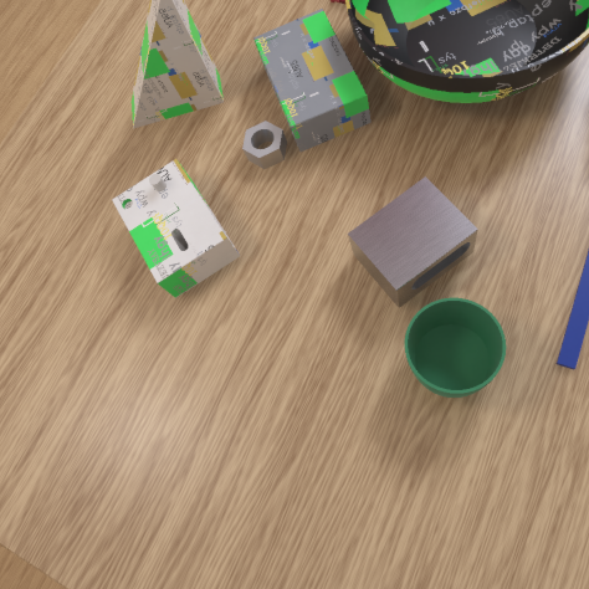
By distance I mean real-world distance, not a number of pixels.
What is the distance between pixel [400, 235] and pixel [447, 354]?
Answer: 11 centimeters.
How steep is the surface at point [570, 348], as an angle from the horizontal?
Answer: 0°.
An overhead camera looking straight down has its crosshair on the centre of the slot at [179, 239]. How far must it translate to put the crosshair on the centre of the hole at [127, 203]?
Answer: 7 centimeters.
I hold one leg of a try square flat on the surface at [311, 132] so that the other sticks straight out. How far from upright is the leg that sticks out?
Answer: 90°.
